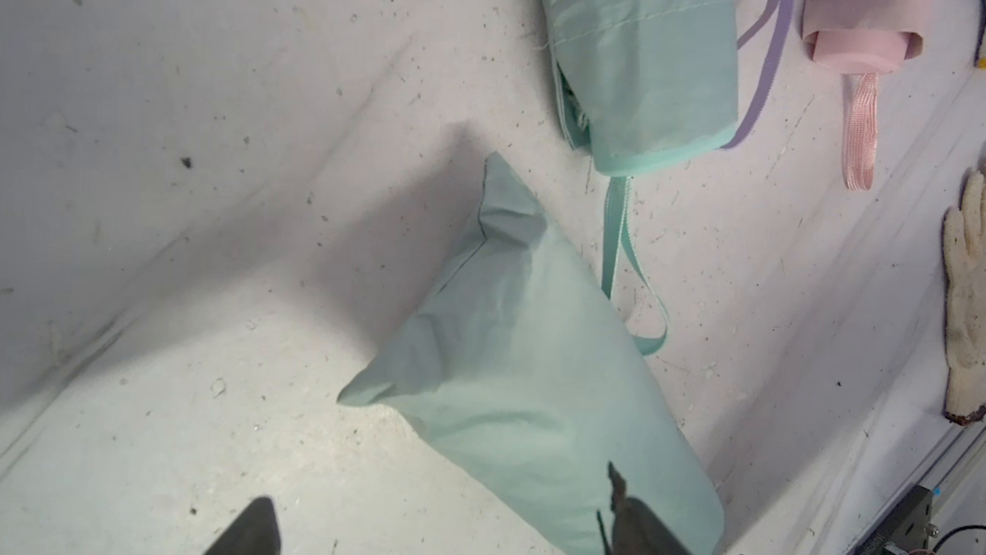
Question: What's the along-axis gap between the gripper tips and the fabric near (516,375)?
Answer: ~0.044 metres

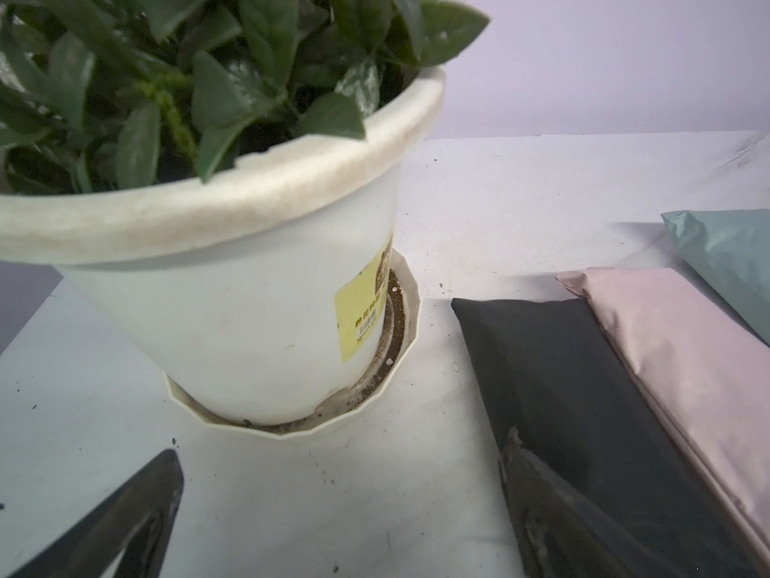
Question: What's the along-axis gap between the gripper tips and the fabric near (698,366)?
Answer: ~0.051 metres

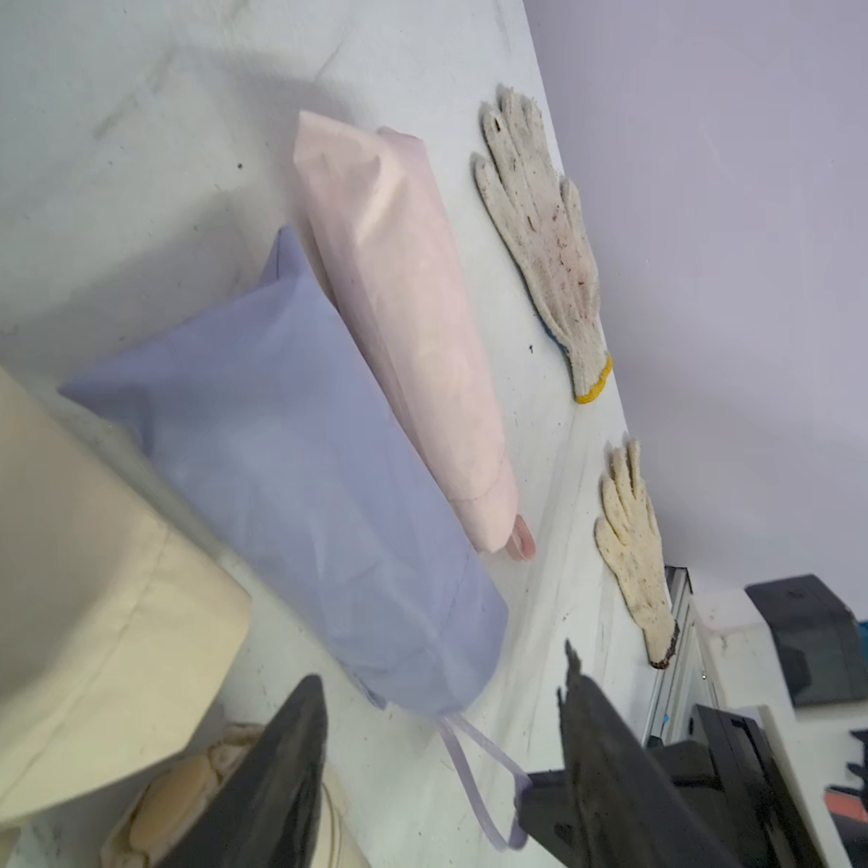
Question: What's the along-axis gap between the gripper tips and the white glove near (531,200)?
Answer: ~0.326 metres

